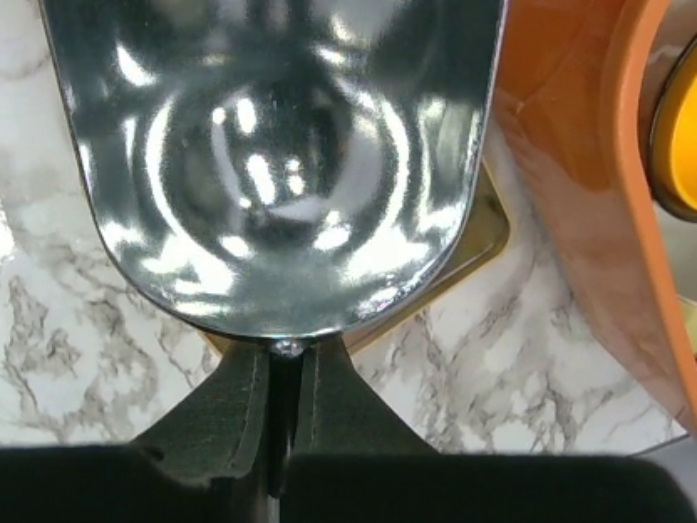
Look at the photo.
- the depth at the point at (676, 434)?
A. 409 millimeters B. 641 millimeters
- B
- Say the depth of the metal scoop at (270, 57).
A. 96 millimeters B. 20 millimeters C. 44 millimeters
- A
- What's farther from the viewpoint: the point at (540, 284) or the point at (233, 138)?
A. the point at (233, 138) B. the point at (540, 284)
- B
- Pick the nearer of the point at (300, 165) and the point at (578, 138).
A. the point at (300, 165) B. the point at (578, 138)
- A
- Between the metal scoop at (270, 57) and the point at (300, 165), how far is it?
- 17 millimeters.
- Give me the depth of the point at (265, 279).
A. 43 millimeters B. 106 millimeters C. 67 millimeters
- B
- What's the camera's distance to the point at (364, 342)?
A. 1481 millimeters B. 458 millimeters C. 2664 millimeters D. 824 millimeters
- B
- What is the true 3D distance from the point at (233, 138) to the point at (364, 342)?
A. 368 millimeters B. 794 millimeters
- A
